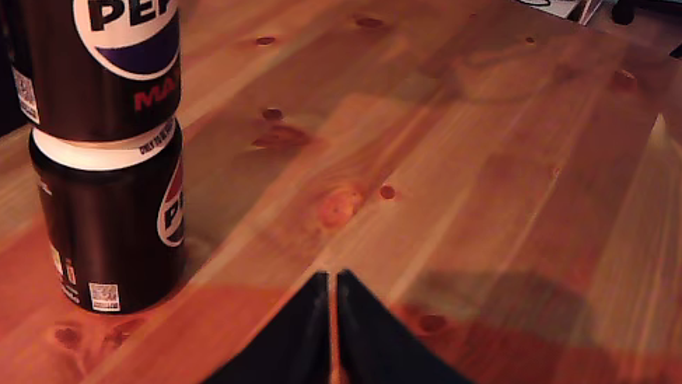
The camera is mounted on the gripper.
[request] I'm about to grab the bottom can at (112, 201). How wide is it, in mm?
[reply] roughly 60 mm
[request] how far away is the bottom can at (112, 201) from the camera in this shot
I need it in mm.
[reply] roughly 270 mm
